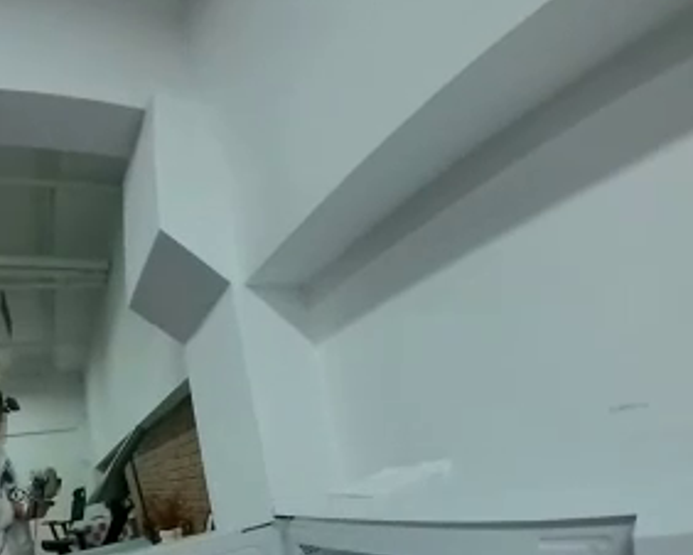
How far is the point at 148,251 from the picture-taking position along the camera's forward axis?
0.865 meters

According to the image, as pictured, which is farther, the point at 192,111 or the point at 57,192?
the point at 57,192

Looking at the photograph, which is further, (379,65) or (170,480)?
(170,480)

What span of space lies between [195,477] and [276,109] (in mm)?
1603

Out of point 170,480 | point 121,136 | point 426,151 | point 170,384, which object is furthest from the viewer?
point 170,480

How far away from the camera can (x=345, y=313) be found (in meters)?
0.830

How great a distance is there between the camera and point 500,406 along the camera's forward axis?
537 millimetres

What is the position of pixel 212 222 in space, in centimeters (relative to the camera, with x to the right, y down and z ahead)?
(-32.1, -14.5, 89.7)

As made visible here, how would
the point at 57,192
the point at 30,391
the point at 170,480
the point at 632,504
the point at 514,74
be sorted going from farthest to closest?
the point at 30,391, the point at 57,192, the point at 170,480, the point at 514,74, the point at 632,504

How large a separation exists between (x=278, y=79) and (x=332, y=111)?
9.71 inches

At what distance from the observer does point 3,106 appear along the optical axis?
82.8cm

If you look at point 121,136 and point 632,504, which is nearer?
point 632,504

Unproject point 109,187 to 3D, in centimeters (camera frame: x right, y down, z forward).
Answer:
(-169.6, -75.0, 249.5)

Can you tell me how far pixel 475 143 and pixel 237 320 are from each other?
585 mm

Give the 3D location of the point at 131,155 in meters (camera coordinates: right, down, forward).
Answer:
(-0.703, -0.448, 1.170)

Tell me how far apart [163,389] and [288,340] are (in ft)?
3.399

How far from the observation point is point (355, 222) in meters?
0.754

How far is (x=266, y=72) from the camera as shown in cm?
87.0

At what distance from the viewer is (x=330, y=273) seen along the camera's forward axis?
87.9cm

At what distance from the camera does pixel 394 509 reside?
0.261 metres

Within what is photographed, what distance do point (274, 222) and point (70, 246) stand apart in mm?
2990

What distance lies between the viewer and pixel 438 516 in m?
0.219

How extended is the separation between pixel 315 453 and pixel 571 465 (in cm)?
51.3
